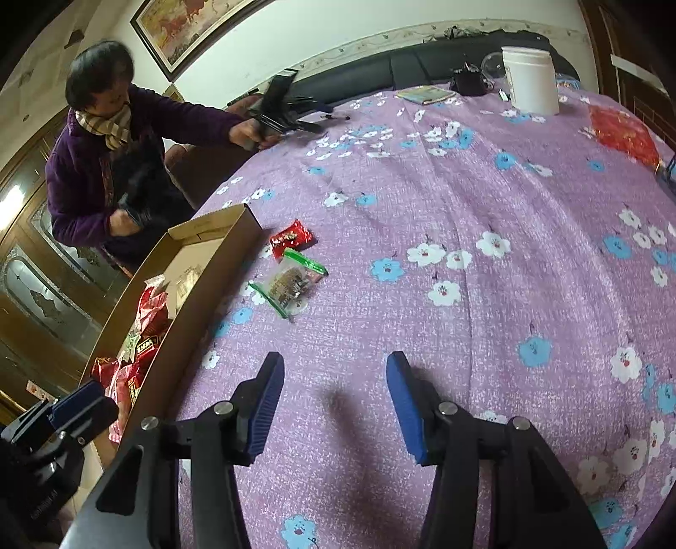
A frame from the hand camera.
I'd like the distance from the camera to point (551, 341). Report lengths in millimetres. Roughly 97 millimetres from the viewpoint.
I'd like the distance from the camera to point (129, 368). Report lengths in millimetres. Roughly 201 millimetres from the viewpoint.
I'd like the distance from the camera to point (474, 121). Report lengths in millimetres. Roughly 254 millimetres from the viewpoint.
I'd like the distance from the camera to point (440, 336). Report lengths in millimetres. Roughly 130 millimetres from the viewpoint.
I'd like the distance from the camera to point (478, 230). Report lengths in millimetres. Roughly 158 millimetres from the viewpoint.
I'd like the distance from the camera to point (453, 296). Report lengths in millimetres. Roughly 140 millimetres from the viewpoint.
